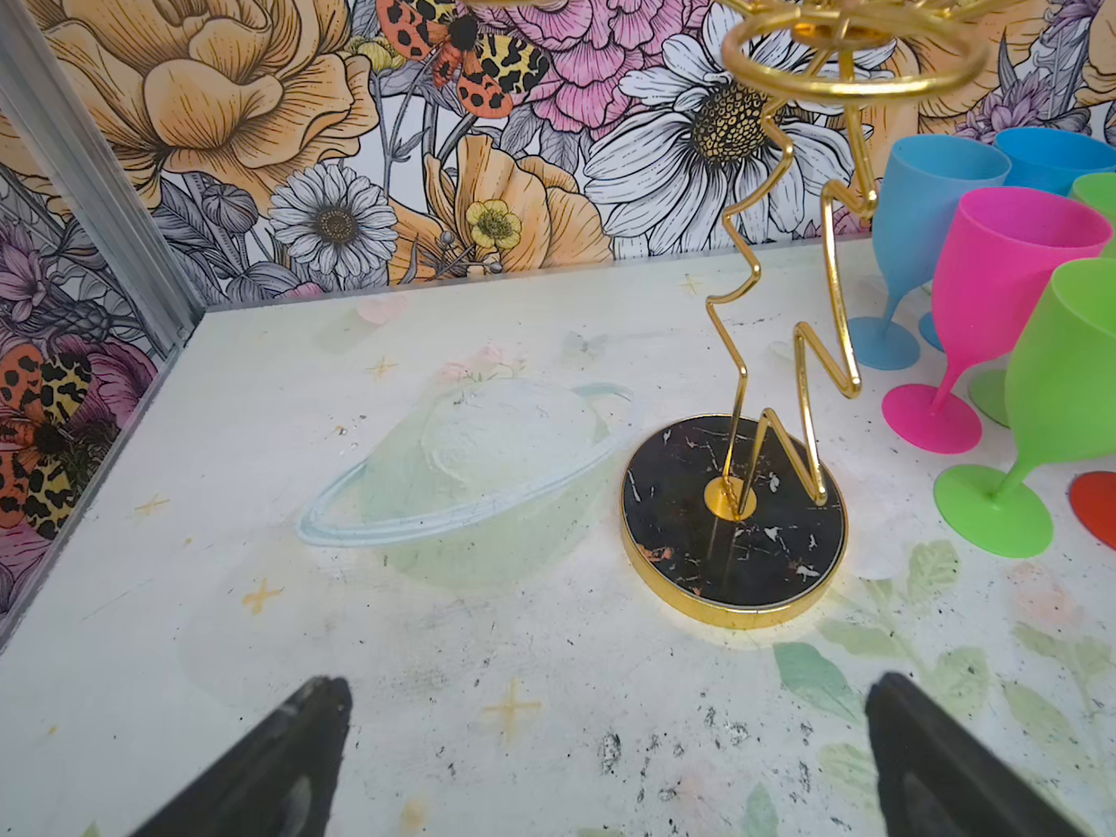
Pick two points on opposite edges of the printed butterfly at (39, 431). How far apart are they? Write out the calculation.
True size ≈ 12.9 cm
Endpoints: (25, 520), (52, 356)
Size in the image = √((52 − 25)² + (520 − 356)²) = 166 px
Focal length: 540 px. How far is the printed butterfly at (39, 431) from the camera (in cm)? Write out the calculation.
Distance = focal length × true size / size in the image = 540 × 12.9 / 166 = 42.0 cm
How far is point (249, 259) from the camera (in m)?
0.601
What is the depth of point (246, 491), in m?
0.418
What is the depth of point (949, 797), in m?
0.078
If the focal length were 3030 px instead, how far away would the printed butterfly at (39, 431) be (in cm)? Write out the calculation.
Distance = focal length × true size / size in the image = 3030 × 12.9 / 166 = 235.5 cm
